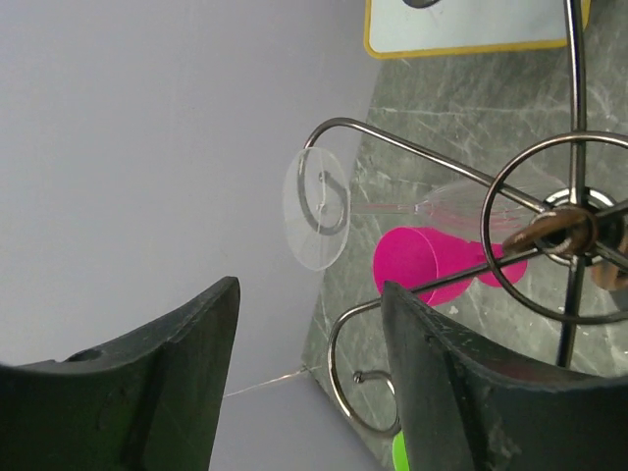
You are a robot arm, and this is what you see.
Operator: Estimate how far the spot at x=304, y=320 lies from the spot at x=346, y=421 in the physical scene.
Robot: ~21.4 cm.
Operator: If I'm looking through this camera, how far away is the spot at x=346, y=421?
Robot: ~75.7 cm.
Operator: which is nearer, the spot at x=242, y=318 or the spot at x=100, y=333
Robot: The spot at x=100, y=333.
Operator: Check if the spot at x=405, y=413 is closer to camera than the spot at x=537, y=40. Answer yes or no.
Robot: Yes.
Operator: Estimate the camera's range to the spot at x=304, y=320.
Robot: ~78.7 cm.
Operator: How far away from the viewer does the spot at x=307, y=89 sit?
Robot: ~55.4 cm.
